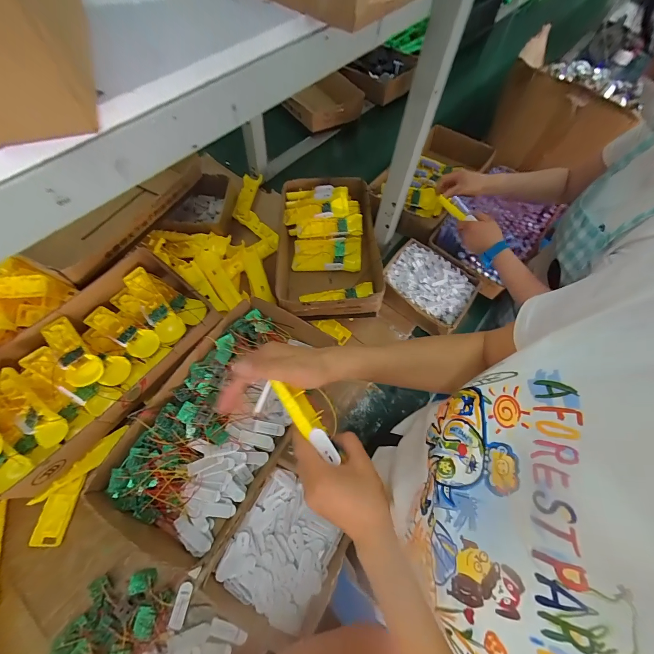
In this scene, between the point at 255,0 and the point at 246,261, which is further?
the point at 246,261

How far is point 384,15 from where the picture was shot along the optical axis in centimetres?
29.3

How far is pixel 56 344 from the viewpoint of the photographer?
528mm

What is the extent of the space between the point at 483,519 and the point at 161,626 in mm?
537

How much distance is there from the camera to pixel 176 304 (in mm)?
609

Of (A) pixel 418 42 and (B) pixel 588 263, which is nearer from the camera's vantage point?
(B) pixel 588 263

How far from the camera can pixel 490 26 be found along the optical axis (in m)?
1.152

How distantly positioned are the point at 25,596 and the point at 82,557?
0.082 m

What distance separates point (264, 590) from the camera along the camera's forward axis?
1.564ft

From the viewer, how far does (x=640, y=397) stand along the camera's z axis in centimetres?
17.6

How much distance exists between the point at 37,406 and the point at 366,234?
68.2 centimetres

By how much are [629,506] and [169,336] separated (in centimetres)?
60.7

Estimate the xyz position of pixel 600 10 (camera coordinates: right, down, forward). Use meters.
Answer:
(1.096, -1.268, 1.263)

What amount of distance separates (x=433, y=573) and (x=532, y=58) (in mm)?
1279

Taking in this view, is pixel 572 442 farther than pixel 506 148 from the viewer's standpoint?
No

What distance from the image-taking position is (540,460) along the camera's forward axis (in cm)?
20.4

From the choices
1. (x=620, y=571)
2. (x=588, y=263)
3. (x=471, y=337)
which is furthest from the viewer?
(x=588, y=263)

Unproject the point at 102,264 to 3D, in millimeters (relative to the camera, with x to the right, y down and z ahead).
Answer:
(-435, -120, 610)

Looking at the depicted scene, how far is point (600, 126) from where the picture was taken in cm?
75.6

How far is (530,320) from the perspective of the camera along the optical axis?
31.6 cm

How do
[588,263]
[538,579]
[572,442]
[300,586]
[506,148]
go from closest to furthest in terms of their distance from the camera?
[538,579]
[572,442]
[300,586]
[588,263]
[506,148]

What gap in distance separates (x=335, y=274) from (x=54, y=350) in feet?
1.779

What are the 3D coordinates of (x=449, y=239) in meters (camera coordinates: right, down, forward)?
(0.304, -0.217, 0.780)
